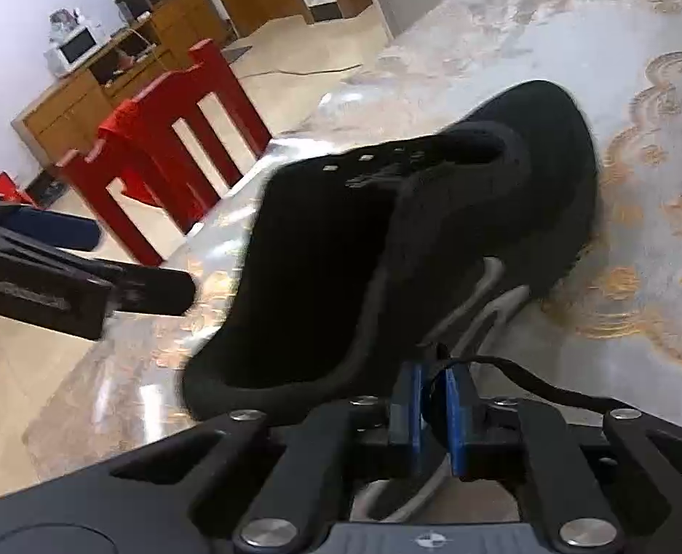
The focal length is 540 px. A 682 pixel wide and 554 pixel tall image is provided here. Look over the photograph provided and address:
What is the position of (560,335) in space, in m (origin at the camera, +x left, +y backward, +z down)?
(-0.114, -0.270, 0.032)

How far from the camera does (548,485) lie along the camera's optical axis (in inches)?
2.55

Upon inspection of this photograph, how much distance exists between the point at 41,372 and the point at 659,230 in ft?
7.59

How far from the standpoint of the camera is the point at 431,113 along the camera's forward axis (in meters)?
0.49

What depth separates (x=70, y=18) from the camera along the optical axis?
3.25 m

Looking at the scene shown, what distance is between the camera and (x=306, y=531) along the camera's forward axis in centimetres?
6.0

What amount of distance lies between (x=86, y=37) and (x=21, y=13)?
57.2 centimetres

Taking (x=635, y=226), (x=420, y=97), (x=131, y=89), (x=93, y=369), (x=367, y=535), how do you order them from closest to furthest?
(x=367, y=535), (x=635, y=226), (x=93, y=369), (x=420, y=97), (x=131, y=89)

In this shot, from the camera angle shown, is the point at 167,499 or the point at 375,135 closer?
the point at 167,499

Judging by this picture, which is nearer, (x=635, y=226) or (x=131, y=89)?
(x=635, y=226)

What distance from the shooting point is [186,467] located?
0.263ft

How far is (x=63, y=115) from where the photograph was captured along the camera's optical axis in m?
3.24

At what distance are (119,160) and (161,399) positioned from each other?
0.56 metres

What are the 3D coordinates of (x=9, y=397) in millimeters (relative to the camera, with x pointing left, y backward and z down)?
(1454, -2013, 532)

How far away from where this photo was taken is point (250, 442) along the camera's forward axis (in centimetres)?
8.3

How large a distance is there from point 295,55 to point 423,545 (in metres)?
3.44

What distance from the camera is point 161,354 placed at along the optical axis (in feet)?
1.35

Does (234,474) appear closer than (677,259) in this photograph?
Yes

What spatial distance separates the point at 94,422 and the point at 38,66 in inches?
152.08

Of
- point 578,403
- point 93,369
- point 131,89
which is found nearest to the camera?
point 578,403

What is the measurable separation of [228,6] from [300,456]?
4313 millimetres

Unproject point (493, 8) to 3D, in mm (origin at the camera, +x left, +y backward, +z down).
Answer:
(-185, -614, -341)

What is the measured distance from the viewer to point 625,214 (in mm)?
303
